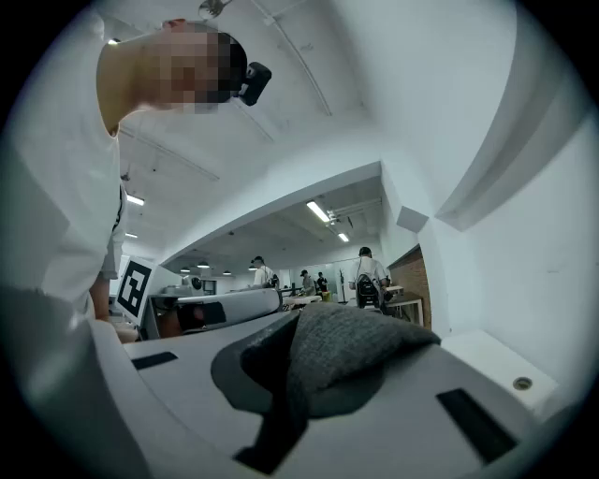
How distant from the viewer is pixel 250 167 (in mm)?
2277

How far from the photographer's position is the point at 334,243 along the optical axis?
6.252 metres

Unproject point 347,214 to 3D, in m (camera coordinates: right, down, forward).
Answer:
(1.353, -0.735, 3.806)

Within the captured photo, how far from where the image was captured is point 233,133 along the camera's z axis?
1954 millimetres

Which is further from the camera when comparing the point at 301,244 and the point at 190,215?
the point at 301,244

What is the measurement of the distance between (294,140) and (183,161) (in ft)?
7.412

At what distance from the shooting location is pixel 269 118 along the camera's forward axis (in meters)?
1.747

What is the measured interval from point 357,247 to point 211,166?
238.28 inches

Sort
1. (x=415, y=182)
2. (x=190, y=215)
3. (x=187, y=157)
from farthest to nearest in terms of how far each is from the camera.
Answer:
(x=190, y=215) > (x=187, y=157) > (x=415, y=182)

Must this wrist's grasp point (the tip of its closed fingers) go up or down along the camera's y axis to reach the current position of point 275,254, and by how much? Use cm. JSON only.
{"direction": "down", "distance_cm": 60.5}

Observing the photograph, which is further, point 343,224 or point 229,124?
point 343,224

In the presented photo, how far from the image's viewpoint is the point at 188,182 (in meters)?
2.774

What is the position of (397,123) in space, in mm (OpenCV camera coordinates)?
(762, -919, 776)

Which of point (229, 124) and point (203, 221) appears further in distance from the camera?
point (203, 221)

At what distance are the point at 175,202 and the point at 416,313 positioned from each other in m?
6.582

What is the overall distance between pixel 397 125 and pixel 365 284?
1.752m

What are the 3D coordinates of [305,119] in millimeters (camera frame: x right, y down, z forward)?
(99, -1907, 1814)

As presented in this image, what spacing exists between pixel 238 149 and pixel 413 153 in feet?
8.974

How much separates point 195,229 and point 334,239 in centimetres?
528.5

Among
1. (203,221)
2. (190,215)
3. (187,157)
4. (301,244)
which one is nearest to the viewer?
(187,157)

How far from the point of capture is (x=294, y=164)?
1.725 m

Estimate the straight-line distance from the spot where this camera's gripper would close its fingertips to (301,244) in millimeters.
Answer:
6254

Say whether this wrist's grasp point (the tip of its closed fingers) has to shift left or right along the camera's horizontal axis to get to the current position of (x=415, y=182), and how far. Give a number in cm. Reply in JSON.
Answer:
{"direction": "right", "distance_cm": 90.1}

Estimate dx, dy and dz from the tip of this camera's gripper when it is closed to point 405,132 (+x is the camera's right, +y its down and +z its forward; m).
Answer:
(0.774, -0.837, 0.619)

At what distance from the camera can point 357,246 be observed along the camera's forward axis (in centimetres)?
614.1

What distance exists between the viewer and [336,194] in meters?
3.499

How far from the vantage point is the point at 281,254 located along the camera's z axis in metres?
6.524
